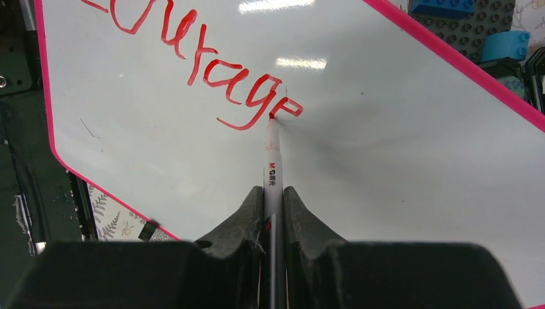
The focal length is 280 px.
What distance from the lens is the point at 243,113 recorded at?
0.186m

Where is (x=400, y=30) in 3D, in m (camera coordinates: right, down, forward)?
(0.057, -0.057, 0.125)

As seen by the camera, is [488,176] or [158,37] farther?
[158,37]

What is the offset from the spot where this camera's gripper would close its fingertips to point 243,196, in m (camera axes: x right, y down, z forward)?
(-0.026, 0.014, 0.085)

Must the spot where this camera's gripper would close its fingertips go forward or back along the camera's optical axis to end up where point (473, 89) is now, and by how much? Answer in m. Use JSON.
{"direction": "back", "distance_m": 0.023}

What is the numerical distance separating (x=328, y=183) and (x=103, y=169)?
0.839ft

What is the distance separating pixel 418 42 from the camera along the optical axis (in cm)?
12.5

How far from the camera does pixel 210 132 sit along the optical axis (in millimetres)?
208

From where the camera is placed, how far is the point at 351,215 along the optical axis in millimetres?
198

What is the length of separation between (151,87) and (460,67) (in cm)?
19.3

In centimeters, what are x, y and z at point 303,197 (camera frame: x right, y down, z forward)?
(2.1, 2.9, 20.6)

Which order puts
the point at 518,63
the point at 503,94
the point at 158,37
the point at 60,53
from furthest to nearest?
the point at 518,63 → the point at 60,53 → the point at 158,37 → the point at 503,94

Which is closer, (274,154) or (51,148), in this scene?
(274,154)

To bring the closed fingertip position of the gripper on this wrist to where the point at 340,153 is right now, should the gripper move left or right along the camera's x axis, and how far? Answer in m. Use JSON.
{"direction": "right", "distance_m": 0.041}

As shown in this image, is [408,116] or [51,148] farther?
[51,148]

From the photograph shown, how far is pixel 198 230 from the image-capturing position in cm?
29.9

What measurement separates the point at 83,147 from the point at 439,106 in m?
0.328

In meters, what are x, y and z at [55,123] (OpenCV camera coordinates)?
(-0.229, -0.035, 0.287)

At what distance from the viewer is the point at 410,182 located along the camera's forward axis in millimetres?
165

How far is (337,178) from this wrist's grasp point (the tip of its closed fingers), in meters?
0.055

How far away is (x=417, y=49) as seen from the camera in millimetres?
126

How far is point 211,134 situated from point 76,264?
0.180 meters

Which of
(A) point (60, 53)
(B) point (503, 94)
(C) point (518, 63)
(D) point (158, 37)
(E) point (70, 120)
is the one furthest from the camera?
(C) point (518, 63)

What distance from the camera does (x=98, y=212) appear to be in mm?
350

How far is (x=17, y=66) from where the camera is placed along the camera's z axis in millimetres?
333

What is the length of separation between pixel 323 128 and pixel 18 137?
1.276 ft

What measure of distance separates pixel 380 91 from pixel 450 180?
66 millimetres
